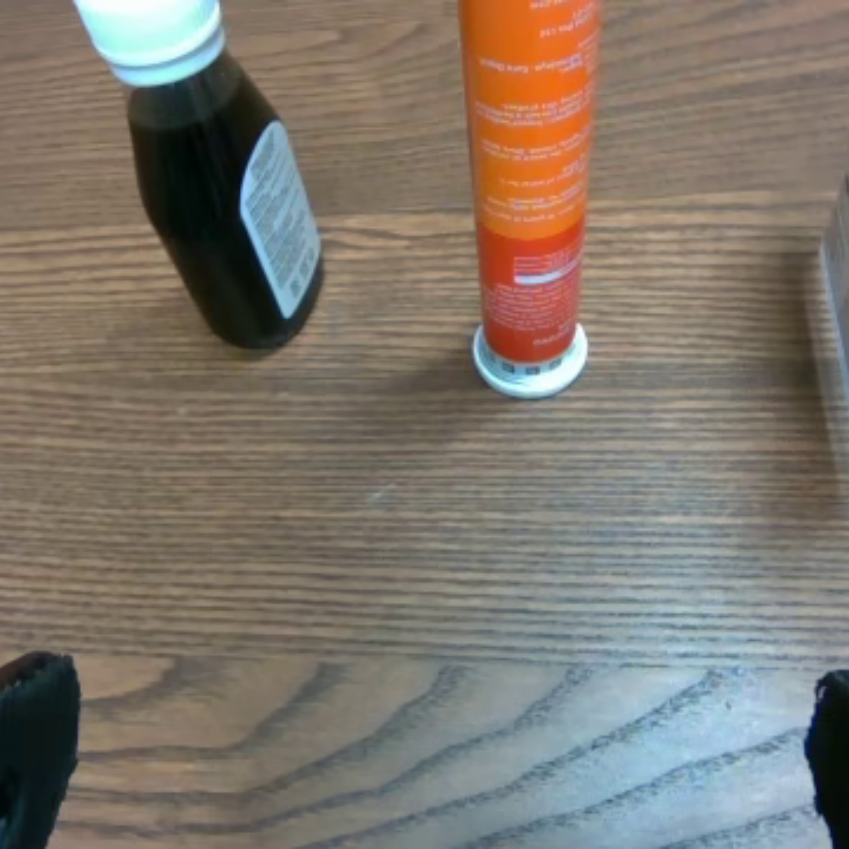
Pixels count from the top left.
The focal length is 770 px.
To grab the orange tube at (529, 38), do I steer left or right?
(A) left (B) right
B
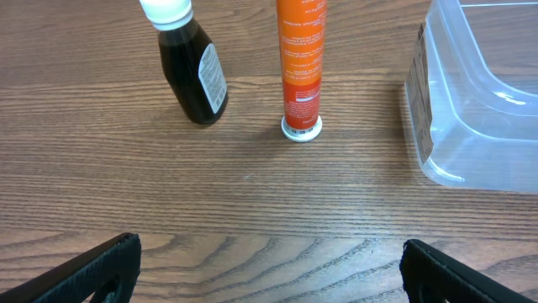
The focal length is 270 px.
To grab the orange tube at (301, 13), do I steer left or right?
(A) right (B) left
A
